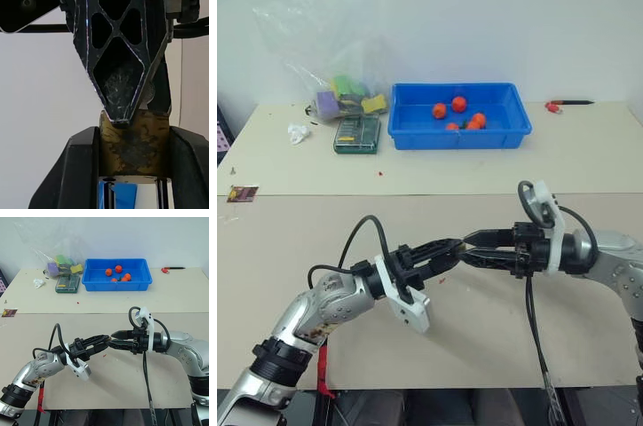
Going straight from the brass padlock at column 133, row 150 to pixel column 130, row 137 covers 4 mm.
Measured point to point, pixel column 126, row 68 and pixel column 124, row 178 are 33 mm apart.
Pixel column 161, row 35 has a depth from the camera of 85 mm.
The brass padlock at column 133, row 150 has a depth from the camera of 88 mm.
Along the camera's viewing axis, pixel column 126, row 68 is 86 mm out.
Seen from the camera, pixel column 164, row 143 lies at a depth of 90 mm.
